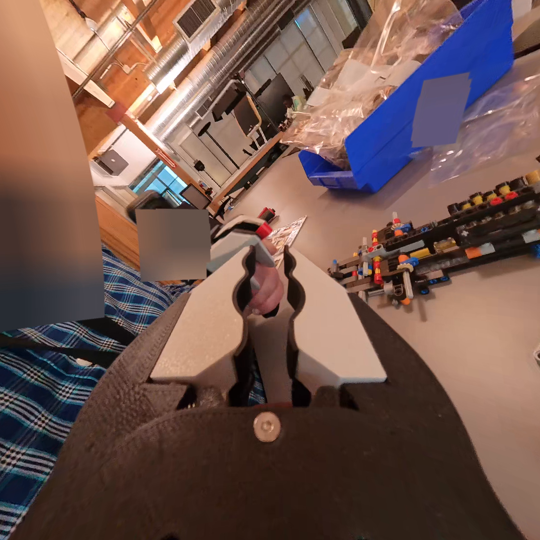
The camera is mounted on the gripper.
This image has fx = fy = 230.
- Estimate depth: point (123, 537). Measure in centimeters.
- 3.6 cm
- Is the separation between point (522, 200) and the camera under 10 cm?
- no
- Tell me: point (14, 525) or point (204, 11), which is nearer the camera?
- point (14, 525)
- Which is nearer to the camera, would you say: point (419, 22) or point (171, 160)?
- point (419, 22)
- Could you estimate how far point (235, 327) is from the camera, in centimeters?
- 7.8 cm
